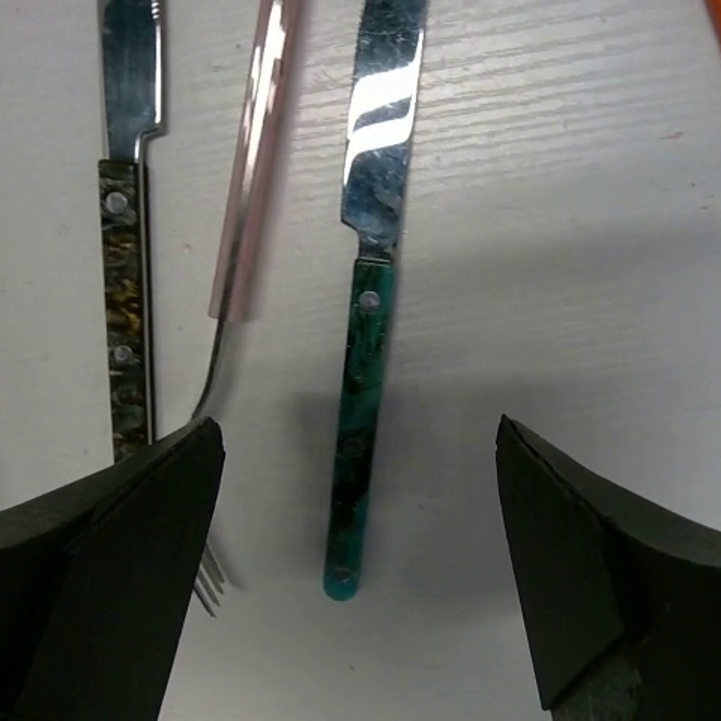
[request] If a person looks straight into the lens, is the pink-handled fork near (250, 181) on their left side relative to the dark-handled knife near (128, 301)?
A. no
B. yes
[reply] B. yes
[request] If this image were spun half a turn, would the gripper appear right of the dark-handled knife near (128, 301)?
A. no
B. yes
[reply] A. no
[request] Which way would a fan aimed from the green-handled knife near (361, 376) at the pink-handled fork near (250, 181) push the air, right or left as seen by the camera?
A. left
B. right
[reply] A. left
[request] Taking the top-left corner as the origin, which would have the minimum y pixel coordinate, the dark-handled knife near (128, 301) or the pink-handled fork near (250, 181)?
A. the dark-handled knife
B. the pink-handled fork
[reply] B. the pink-handled fork
